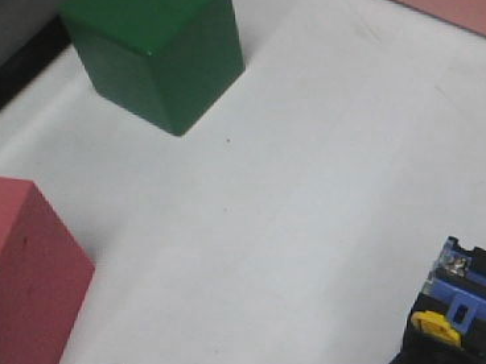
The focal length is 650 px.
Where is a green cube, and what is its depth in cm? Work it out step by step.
Position in the image: (153, 34)
Edges: (78, 53), (241, 53)
Apparent span = 241 - 78 = 163 px
Actual span ≈ 6.8 cm
Depth = focal length * actual span / apparent span = 650 * 6.8 / 163 = 27.1 cm
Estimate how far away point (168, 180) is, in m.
0.276
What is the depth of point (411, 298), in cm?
24.8
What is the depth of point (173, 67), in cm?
25.9
